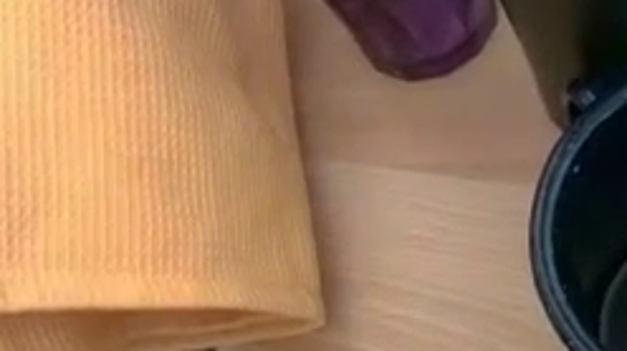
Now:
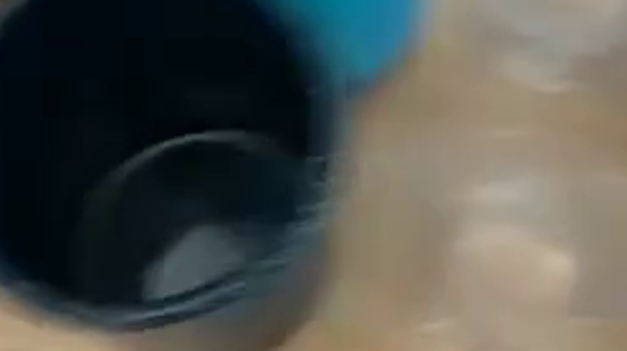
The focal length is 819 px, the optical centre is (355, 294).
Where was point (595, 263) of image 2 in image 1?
out of view
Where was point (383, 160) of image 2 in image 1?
out of view
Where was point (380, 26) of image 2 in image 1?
out of view
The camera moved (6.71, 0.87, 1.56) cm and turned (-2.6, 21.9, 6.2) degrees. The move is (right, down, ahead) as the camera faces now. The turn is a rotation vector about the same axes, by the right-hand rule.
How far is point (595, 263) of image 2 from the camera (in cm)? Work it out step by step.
In image 1: out of view, so can't triangulate
Estimated depth: about 27.9 cm
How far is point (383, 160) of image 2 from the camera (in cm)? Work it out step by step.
In image 1: out of view, so can't triangulate
Estimated depth: about 29.2 cm
